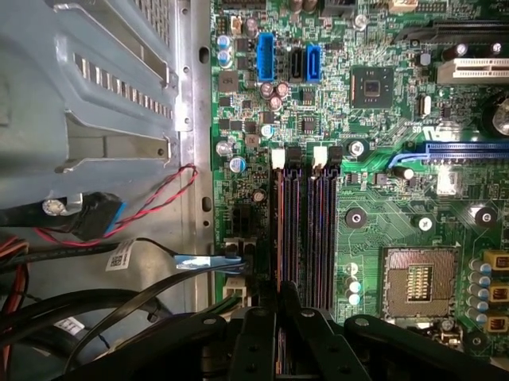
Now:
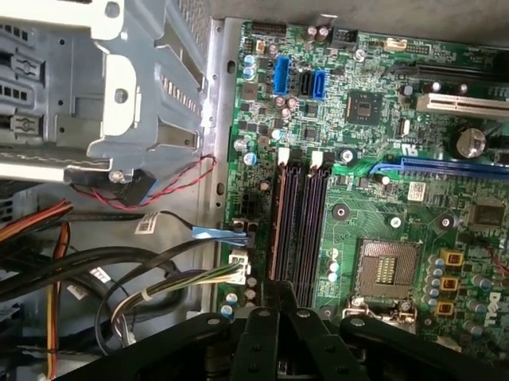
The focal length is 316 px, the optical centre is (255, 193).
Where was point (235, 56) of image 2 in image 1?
[207, 41]
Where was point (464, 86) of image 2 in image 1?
[497, 46]
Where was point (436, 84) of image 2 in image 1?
[461, 47]
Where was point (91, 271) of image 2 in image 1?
[56, 323]
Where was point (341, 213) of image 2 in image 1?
[357, 219]
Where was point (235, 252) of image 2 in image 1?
[230, 282]
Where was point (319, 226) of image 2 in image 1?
[331, 238]
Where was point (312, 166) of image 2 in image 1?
[315, 165]
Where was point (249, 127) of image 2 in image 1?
[232, 125]
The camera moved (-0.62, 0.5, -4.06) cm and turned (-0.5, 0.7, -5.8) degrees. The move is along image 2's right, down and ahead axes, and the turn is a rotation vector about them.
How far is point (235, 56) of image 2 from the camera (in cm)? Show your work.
Same point in image 1: (207, 41)
Lens distortion: small
With the camera's turn undone = (207, 41) rotated by (0.5, -0.7, 5.8) degrees = (219, 33)
Disparity in y = 33 − 56 = -23 px
Pixels from centre = 33 − 193 = -160 px
Depth = (focal length × move down − pixels from centre × move ahead) ÷ disparity = (316 × 0.5 − (-160) × (-4.06)) ÷ (-23) = (158 − 649.6) ÷ (-23) = -491.6 ÷ (-23) = 21.4 cm
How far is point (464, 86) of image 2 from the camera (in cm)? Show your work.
Same point in image 1: (497, 46)
Lens distortion: small
With the camera's turn undone = (497, 46) rotated by (0.5, -0.7, 5.8) degrees = (505, 69)
Disparity in x = 505 − 464 = 41 px
Pixels from centre = 505 − 255 = 250 px
Depth = (focal length × move right − pixels from centre × move ahead) ÷ disparity = (316 × (-0.62) − 250 × (-4.06)) ÷ 41 = (-195.92 − (-1015)) ÷ 41 = 819.08 ÷ 41 = 20.0 cm
